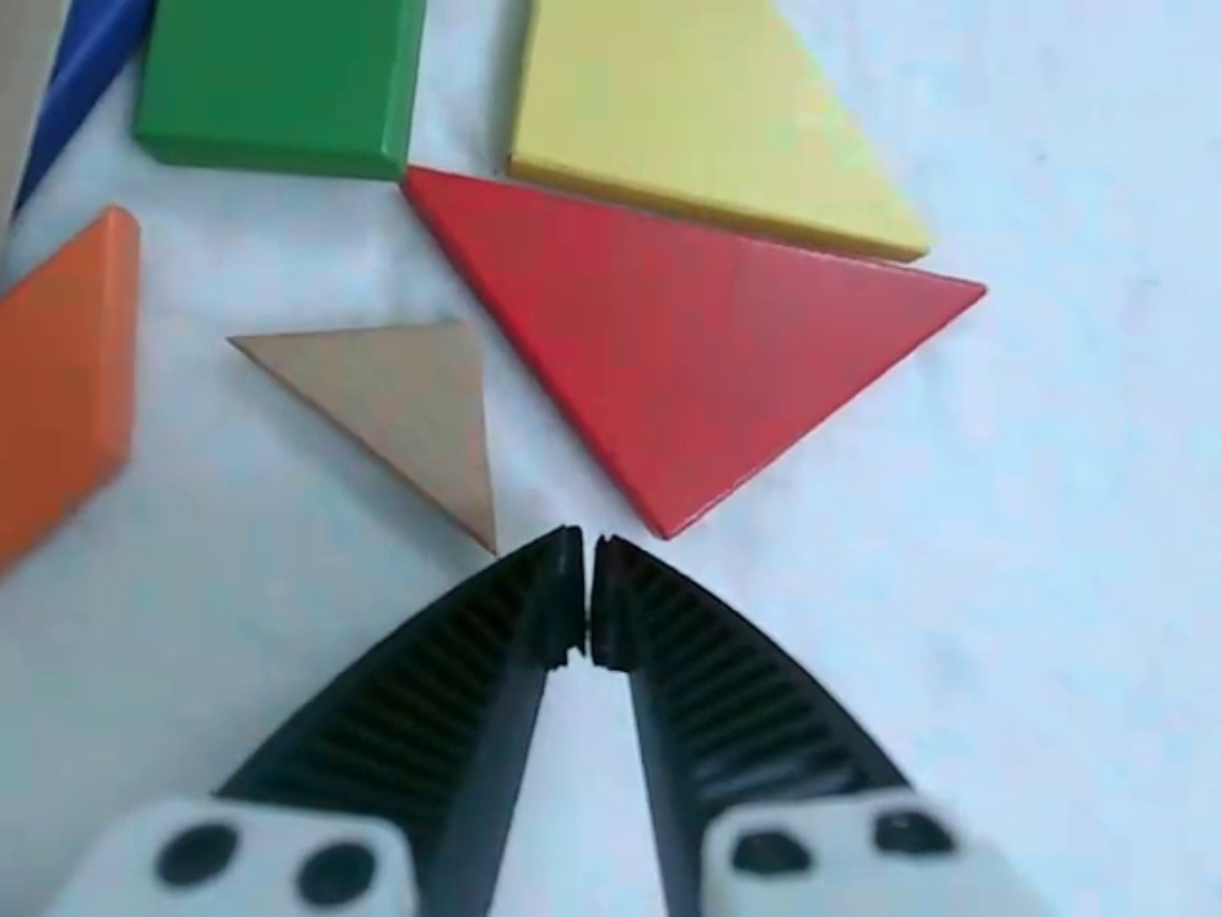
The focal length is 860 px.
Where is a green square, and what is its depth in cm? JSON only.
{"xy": [287, 86], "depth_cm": 12.6}
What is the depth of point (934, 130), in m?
0.15
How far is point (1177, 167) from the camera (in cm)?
15.8
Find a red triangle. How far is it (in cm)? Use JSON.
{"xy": [678, 335], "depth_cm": 13.9}
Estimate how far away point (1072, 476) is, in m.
0.15
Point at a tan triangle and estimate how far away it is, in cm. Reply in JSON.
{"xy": [390, 402], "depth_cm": 13.1}
